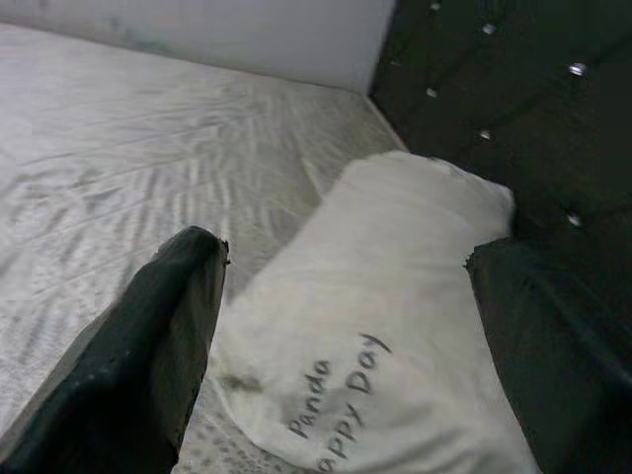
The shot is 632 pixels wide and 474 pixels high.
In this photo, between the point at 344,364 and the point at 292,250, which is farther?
the point at 292,250

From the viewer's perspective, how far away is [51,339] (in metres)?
0.448

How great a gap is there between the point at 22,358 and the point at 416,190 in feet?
1.781

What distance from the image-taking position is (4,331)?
17.45 inches

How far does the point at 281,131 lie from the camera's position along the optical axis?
3.412 ft

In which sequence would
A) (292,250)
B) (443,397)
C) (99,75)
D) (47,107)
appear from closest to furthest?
(443,397)
(292,250)
(47,107)
(99,75)

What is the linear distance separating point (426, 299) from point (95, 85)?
972 millimetres

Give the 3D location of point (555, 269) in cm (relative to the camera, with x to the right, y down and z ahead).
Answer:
(4.7, 0.7, 7.8)

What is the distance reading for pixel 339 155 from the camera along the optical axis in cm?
101.5

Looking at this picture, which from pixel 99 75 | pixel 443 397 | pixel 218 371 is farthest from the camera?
pixel 99 75

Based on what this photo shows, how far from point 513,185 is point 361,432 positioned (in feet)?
1.906

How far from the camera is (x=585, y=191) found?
627 mm

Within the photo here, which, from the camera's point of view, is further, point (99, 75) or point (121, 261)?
point (99, 75)

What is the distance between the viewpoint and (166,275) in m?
0.073

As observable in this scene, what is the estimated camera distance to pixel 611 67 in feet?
1.956

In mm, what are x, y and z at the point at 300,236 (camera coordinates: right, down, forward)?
(-24, 6, 578)

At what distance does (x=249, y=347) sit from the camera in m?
0.419

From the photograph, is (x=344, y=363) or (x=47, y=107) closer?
(x=344, y=363)

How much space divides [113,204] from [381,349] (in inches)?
19.84

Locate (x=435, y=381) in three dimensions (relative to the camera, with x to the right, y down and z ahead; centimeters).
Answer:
(11.1, 14.0, 37.3)

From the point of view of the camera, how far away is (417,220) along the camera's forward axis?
1.767ft

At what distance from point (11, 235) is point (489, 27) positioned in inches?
37.64

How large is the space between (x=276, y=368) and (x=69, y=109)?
2.596ft
